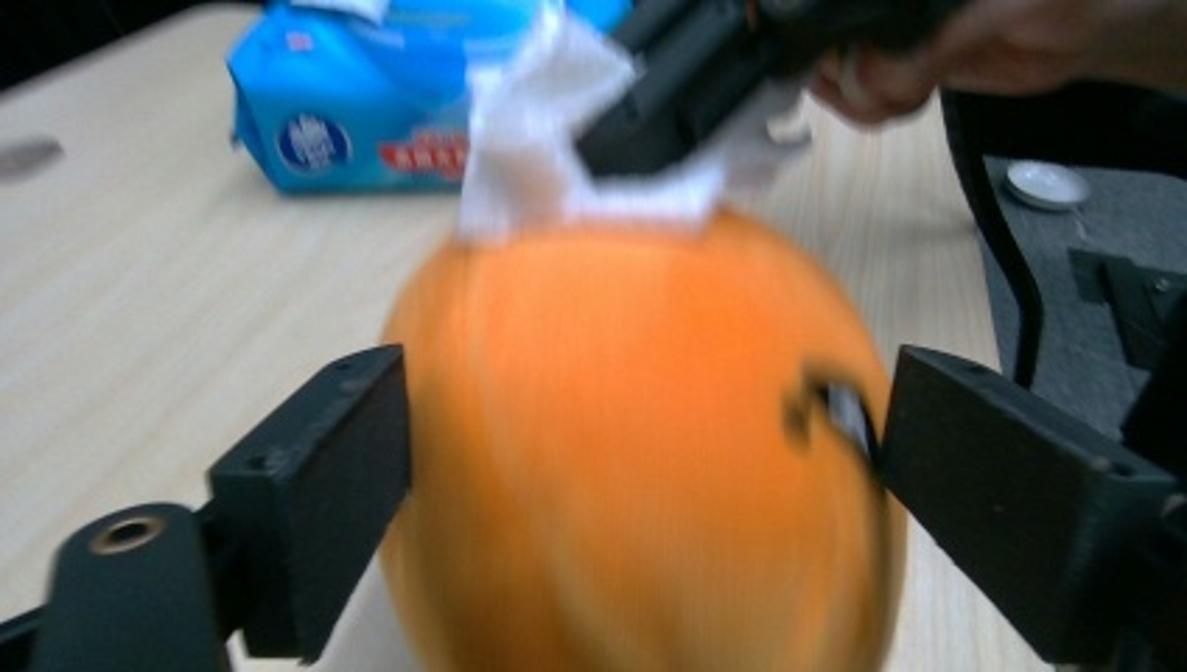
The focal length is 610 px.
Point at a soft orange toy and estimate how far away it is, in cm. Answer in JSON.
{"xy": [648, 525], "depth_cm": 9.3}
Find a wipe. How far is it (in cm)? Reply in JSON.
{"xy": [530, 189], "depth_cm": 11.7}
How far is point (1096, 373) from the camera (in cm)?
103.7
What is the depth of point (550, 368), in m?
0.10
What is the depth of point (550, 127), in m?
0.11
